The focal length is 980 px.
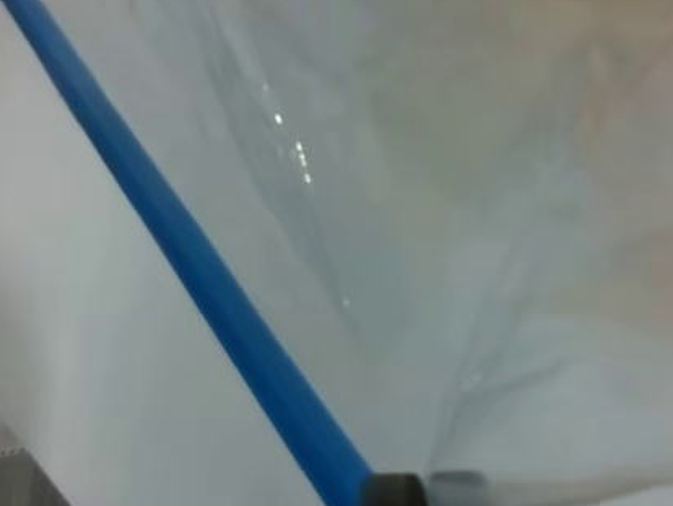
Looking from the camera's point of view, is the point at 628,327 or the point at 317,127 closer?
the point at 628,327

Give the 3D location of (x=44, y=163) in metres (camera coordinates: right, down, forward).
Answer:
(-0.139, -0.042, 0.483)

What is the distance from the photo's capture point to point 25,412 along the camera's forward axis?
1.659ft

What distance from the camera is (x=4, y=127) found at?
1.696ft

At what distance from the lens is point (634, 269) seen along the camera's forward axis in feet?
0.79

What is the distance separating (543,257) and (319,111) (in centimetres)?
10.5

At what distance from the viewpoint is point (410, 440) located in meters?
0.30

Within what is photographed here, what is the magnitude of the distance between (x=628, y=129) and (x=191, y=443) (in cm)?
22.6

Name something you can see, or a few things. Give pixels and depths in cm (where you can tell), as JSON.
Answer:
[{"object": "bag", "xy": [555, 256], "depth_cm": 25.8}, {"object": "zipper strip", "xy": [166, 225]}]

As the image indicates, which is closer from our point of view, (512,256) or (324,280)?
(512,256)

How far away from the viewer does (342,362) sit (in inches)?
12.70

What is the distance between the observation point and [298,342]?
340 mm

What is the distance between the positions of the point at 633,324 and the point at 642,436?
2.8 centimetres

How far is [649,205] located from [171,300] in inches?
8.67

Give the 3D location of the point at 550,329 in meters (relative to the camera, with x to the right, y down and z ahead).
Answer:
(0.058, 0.021, 0.261)

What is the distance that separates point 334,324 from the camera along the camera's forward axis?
0.33 metres

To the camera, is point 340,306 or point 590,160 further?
point 340,306

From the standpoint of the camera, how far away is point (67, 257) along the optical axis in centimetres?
46.7
